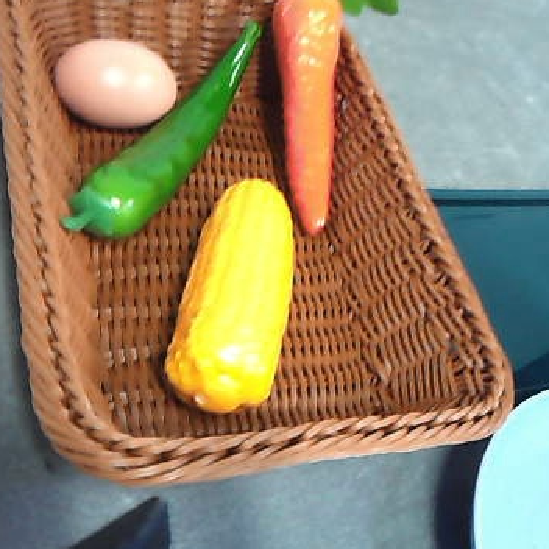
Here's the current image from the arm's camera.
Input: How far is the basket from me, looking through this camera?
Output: 9.7 inches
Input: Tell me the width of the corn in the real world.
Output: 1.8 inches
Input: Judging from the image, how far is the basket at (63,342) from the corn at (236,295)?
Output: 2.9 inches
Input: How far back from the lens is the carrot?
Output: 15.7 inches
